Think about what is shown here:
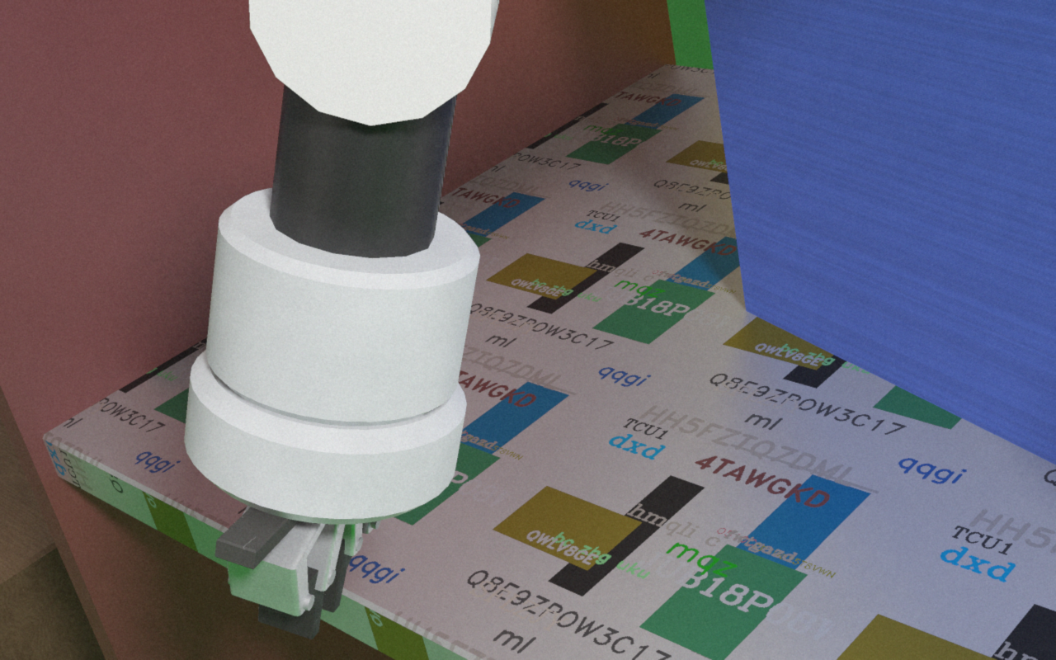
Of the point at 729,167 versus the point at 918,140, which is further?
the point at 729,167

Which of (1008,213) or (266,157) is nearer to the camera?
(1008,213)

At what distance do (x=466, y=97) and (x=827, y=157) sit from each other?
15.07 inches

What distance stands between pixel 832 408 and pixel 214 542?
310 mm

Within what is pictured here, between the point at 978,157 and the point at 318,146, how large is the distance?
327mm

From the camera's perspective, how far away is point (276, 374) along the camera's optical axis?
38.3cm

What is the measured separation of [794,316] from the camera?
761mm

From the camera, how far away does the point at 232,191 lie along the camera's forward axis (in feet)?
2.908

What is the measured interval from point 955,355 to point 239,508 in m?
0.350

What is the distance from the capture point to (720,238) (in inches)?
34.63

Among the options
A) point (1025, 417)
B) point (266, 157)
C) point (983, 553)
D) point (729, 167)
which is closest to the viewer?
point (983, 553)

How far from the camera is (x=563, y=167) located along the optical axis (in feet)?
3.341

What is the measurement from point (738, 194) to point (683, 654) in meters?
0.273

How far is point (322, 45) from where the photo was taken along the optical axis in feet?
1.156

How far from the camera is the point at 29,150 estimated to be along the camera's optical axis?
78.6 cm

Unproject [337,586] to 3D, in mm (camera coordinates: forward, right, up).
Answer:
(451, -58, -79)

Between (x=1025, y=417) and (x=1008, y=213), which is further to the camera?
(x=1025, y=417)

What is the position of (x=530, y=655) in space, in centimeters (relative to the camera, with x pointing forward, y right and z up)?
(59.2, 0.1, -13.1)

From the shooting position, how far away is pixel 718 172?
37.94 inches

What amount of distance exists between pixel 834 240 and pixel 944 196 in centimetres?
8.6

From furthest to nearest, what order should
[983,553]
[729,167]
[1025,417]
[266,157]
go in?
[266,157]
[729,167]
[1025,417]
[983,553]

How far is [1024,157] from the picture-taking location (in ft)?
1.890

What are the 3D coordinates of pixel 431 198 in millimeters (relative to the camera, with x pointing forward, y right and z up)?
(389, -26, 35)
